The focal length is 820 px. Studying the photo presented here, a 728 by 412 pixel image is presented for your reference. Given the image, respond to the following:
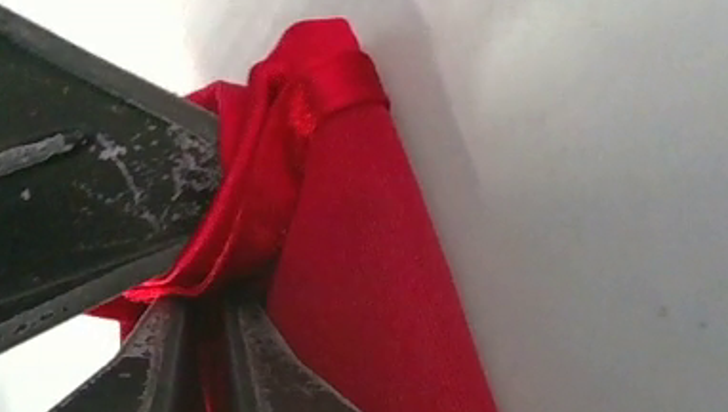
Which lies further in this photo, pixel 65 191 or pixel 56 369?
pixel 56 369

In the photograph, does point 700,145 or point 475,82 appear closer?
point 700,145

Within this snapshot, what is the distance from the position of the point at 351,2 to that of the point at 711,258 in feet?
0.225

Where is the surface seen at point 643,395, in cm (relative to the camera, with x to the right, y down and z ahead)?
(3.0, 2.1, 9.7)

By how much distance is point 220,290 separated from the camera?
0.433 feet

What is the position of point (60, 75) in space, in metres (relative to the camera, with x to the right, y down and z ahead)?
(-0.042, -0.018, 0.110)

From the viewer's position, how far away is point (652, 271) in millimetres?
97

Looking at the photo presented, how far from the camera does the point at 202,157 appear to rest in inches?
4.82

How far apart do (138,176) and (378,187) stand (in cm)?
3.5

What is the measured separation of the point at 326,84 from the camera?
126 mm

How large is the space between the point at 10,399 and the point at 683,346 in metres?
0.250

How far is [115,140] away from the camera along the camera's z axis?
115 mm

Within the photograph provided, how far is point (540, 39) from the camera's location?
0.108m

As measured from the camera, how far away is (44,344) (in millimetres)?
251

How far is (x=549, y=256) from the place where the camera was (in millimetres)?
106

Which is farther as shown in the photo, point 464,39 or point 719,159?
point 464,39

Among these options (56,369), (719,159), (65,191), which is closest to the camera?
(719,159)

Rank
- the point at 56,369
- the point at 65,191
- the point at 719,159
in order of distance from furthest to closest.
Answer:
the point at 56,369 > the point at 65,191 > the point at 719,159

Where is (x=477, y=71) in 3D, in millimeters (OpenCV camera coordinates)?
(15, -18, 115)

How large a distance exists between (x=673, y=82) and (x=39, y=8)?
21.5cm

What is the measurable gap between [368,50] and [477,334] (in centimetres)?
4.7

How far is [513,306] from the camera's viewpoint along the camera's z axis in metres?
0.111
